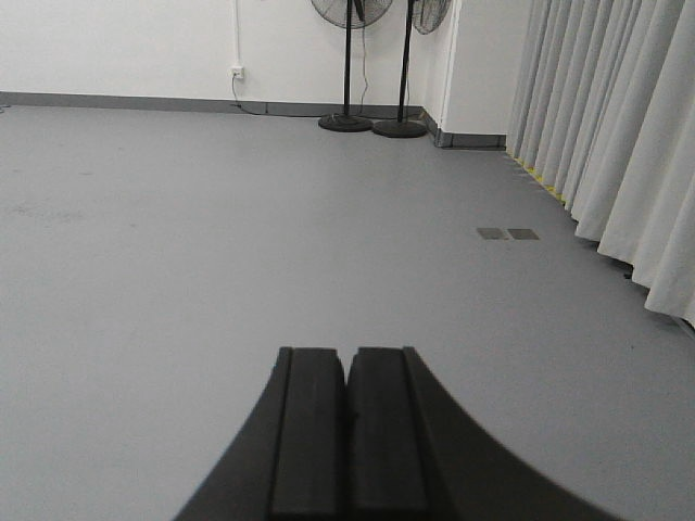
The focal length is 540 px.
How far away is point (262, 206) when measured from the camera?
2486 millimetres

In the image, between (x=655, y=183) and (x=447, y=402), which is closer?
(x=447, y=402)

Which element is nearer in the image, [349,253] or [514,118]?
[349,253]

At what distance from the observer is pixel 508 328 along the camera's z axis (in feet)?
5.577

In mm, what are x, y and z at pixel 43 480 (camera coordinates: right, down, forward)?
(-634, 498, 1127)

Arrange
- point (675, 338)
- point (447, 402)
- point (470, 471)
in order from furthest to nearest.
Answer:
1. point (675, 338)
2. point (447, 402)
3. point (470, 471)

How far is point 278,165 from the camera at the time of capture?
3018 mm

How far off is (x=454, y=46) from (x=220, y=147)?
4.948 feet

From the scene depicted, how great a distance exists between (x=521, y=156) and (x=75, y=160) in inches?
97.33

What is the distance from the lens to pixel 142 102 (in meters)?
3.972

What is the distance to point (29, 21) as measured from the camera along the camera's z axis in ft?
12.146

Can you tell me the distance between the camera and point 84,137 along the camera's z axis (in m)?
3.328

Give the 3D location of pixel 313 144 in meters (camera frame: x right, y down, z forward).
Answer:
(-0.233, -0.604, 3.413)

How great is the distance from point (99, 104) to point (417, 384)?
438.4 cm

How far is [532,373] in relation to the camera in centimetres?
150.1

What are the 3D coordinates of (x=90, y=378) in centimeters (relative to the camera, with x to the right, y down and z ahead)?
(-67.1, 35.7, 140.8)

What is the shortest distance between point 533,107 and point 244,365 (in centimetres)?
223.9

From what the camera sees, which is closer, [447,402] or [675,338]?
[447,402]

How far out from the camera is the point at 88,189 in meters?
2.576

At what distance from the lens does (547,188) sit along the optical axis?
9.230ft

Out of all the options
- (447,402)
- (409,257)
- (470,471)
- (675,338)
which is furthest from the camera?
(409,257)

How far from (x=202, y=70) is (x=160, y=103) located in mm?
404

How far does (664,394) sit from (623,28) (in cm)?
146.1
